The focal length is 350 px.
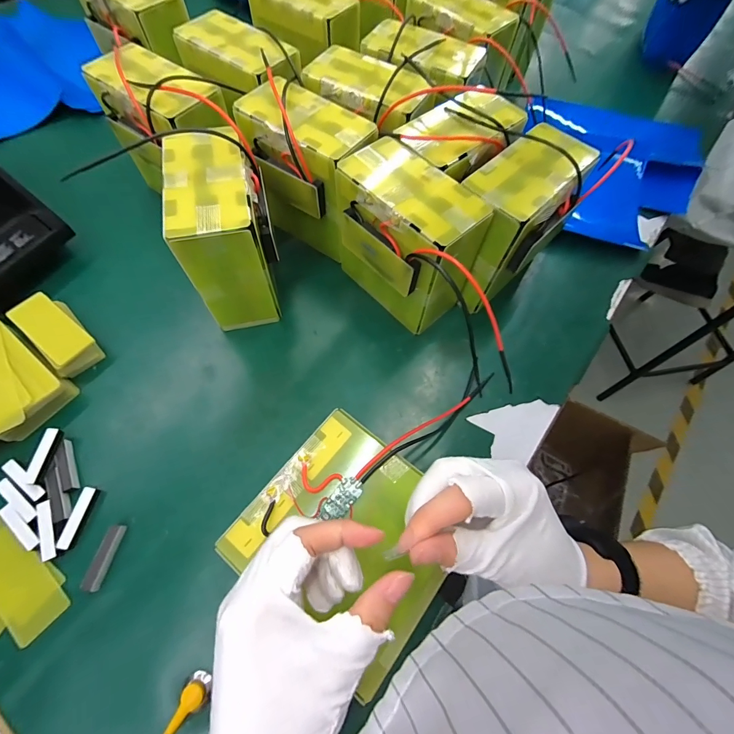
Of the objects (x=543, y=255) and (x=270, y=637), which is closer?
(x=270, y=637)

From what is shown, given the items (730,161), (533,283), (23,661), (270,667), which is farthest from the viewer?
(730,161)

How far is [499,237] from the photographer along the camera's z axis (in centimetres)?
33.3

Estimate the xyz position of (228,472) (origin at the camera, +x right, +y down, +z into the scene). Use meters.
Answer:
(-0.141, 0.107, 0.360)

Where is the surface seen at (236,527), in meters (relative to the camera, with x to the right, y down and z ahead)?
(-0.097, 0.119, 0.264)

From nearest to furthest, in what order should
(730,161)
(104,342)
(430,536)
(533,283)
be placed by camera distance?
(430,536), (104,342), (533,283), (730,161)

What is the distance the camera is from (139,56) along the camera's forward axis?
39.8 cm

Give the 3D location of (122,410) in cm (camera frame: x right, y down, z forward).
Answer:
(-25.9, 4.7, 37.5)

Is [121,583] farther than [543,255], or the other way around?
[543,255]

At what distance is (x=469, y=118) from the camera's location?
0.36m

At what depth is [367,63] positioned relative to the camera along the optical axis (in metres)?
0.41

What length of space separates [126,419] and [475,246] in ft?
1.31

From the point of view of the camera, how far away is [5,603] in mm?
295

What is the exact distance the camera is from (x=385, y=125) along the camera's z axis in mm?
388

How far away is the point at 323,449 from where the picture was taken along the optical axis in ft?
0.95

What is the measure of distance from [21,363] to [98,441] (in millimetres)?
110

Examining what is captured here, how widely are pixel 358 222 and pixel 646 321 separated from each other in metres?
1.47

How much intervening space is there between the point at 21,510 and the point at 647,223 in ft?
2.70

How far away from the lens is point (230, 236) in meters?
0.30

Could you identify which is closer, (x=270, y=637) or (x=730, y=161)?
(x=270, y=637)

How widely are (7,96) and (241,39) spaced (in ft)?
1.29

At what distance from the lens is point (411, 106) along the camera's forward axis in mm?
376

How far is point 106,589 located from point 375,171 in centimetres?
44.4
